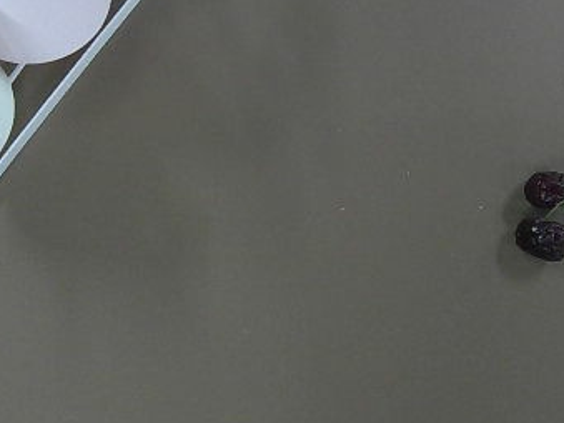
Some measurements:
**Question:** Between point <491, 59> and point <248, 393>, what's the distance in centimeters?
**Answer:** 24.9

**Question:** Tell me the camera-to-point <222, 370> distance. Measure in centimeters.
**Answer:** 44.9

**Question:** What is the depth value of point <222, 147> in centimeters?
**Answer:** 46.1

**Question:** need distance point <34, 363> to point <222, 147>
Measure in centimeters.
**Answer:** 16.4

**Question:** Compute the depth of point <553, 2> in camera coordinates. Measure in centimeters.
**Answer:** 47.9

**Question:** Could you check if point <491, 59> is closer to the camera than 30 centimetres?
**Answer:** no

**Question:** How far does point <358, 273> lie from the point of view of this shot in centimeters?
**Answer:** 45.8

